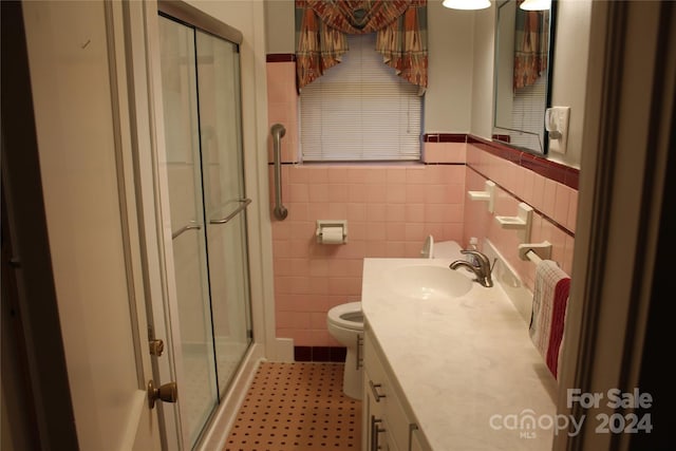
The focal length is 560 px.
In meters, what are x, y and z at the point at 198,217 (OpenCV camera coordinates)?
(-0.60, -0.04, 2.38)

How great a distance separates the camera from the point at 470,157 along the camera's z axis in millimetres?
2926

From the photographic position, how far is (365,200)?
315 cm

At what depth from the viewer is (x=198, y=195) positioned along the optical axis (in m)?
2.38

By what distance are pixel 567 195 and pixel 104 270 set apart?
3.90 feet

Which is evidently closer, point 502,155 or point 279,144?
point 502,155

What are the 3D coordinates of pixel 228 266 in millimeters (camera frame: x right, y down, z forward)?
(-565, 213, 2887)

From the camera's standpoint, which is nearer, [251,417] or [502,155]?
[502,155]

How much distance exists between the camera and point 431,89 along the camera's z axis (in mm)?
3035

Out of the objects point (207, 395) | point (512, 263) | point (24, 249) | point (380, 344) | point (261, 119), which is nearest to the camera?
point (24, 249)

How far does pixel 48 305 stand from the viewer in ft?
1.90

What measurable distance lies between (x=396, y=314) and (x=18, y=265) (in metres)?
1.43

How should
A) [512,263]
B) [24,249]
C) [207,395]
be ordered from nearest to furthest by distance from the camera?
1. [24,249]
2. [512,263]
3. [207,395]

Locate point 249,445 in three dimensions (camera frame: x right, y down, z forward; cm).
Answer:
(-40, 100, 255)

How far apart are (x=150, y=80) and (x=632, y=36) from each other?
1.07 m

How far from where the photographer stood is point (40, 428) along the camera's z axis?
61 centimetres

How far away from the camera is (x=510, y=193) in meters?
2.08

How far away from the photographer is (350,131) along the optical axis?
3.23 metres

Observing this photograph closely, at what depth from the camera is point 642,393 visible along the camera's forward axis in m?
0.50

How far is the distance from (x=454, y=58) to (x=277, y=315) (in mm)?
1771

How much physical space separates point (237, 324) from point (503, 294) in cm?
156

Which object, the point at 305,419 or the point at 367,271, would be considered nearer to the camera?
the point at 367,271

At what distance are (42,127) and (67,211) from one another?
0.42 ft
